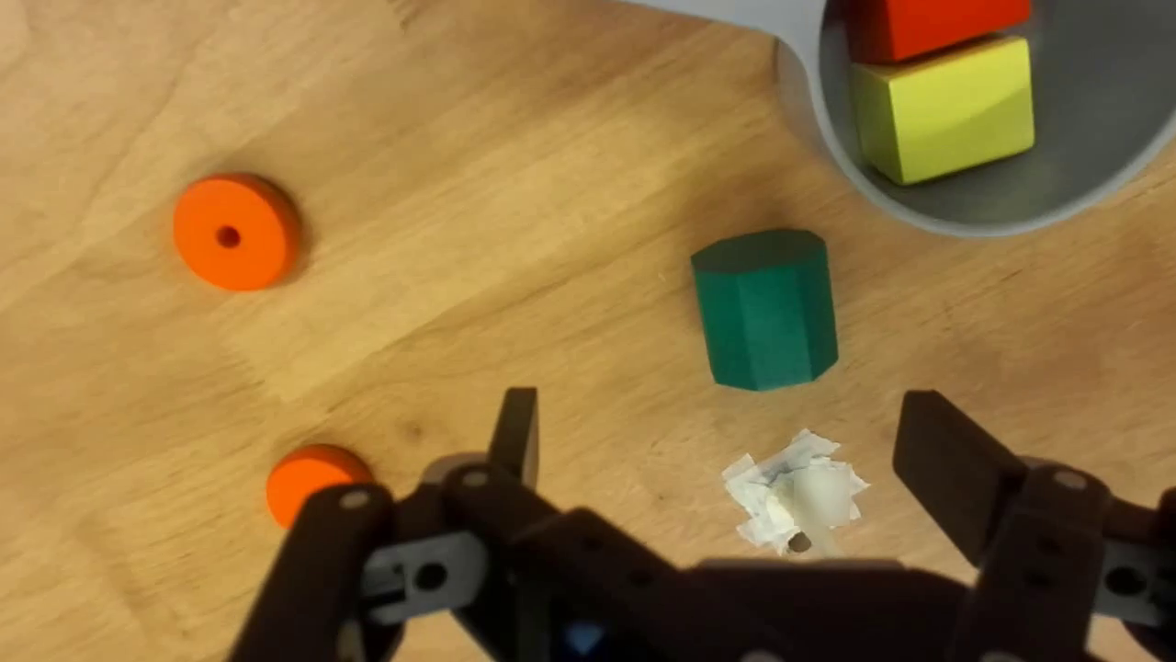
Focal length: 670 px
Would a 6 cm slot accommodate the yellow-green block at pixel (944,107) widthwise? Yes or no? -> Yes
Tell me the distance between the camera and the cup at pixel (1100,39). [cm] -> 16.7
